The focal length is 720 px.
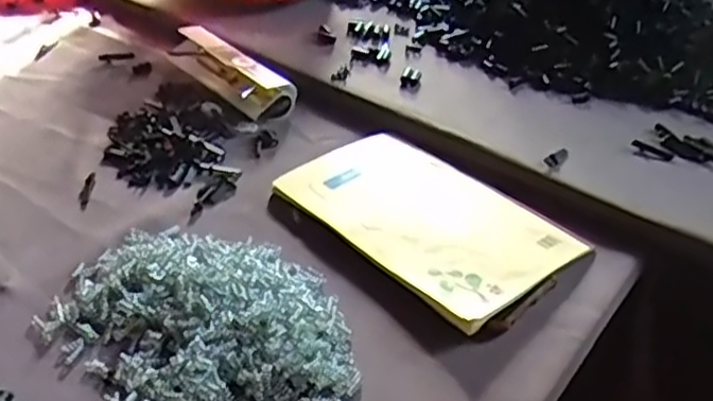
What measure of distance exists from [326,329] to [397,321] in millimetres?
50

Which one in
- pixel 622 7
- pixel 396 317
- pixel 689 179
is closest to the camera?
pixel 396 317

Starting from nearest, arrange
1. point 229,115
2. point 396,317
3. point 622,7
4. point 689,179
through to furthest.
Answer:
1. point 396,317
2. point 689,179
3. point 229,115
4. point 622,7

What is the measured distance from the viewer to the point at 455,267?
49.3 centimetres

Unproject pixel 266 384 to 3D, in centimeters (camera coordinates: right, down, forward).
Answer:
(-5.2, 10.6, 41.5)

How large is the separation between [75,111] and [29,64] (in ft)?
0.425

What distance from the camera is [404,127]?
26.09 inches

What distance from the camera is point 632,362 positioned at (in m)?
0.685

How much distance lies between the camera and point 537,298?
48.4 centimetres

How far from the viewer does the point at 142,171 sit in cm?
59.2

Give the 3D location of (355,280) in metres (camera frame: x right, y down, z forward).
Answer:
(0.000, 0.055, 0.498)

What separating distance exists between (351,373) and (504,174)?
0.825 feet

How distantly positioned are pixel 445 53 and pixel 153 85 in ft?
0.994

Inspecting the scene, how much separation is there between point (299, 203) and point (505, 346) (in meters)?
0.194

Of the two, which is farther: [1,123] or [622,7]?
[622,7]

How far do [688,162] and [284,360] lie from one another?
396 mm

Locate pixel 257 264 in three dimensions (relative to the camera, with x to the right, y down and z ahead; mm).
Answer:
(-66, 43, 482)

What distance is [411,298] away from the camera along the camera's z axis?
0.476m

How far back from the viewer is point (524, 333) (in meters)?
0.466

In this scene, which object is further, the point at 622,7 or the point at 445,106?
the point at 622,7

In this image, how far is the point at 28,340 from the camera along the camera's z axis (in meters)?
0.446

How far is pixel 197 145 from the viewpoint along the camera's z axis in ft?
2.021
